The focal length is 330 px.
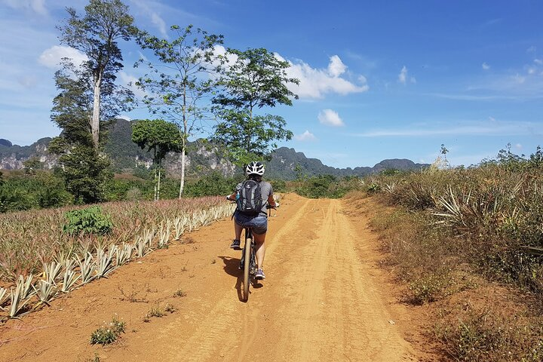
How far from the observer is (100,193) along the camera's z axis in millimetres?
18031

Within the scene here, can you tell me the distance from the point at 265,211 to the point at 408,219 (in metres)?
6.66

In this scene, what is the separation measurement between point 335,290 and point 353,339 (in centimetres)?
169

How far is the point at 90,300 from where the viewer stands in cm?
471

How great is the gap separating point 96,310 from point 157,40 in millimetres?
15001

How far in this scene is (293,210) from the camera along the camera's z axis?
1788 cm

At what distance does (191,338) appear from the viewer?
153 inches

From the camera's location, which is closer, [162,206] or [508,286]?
[508,286]

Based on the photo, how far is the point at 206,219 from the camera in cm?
1188

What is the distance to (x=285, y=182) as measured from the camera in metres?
41.2

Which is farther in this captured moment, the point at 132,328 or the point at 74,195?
the point at 74,195

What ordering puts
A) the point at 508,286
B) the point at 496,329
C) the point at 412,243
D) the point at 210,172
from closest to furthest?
the point at 496,329, the point at 508,286, the point at 412,243, the point at 210,172

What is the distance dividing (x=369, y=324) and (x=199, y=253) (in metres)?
4.34

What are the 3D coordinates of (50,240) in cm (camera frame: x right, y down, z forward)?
(-437, 119, 650)

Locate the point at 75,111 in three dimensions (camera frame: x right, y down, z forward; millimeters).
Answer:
(-17576, -6241, 29312)

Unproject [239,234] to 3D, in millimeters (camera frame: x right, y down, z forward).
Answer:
(-545, 904, 5570)

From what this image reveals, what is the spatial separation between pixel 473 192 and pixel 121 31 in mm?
25163

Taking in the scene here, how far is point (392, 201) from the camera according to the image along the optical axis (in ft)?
51.6

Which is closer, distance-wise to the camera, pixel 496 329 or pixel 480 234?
pixel 496 329

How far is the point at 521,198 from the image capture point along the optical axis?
712 centimetres

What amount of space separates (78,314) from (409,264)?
5.81 m

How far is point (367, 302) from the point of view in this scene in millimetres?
5371

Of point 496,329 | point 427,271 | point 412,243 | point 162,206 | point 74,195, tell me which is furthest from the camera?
point 74,195
